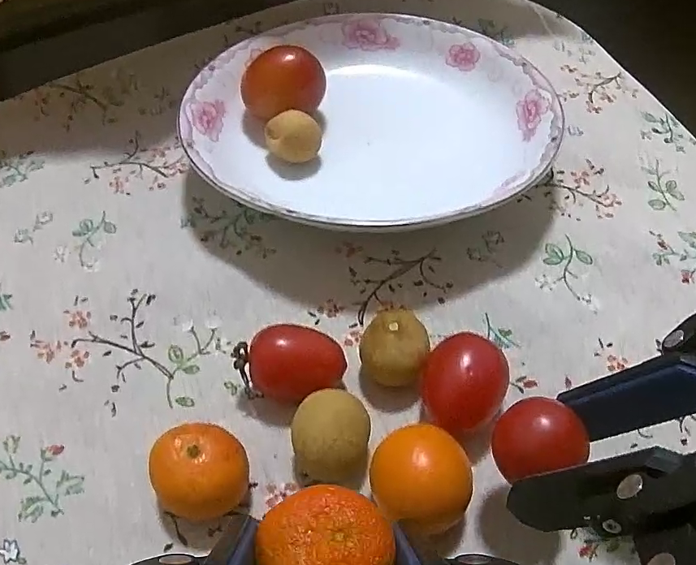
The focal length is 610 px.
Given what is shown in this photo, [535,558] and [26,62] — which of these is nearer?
[535,558]

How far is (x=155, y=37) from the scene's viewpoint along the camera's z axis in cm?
32.6

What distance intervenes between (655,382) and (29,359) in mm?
225

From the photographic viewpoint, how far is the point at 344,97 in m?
0.32

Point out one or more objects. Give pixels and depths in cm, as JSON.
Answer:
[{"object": "pinched mandarin", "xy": [326, 549], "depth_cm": 12.4}]

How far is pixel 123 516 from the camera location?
0.596 ft

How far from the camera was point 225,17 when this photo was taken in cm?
33.3

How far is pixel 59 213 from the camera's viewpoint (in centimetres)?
27.9

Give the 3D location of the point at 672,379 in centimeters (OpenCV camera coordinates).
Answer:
(8.5, 2.2, 14.1)

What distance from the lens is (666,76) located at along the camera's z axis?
484 mm

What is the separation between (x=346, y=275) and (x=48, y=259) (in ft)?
0.46

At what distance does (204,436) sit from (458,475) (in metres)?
0.08

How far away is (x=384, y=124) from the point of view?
0.30 meters

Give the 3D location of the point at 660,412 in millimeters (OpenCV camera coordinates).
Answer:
(86, 33, 149)

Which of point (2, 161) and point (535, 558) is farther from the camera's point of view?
point (2, 161)

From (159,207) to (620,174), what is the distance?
229mm

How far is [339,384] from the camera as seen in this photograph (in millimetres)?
216

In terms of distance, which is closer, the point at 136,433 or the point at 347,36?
the point at 136,433
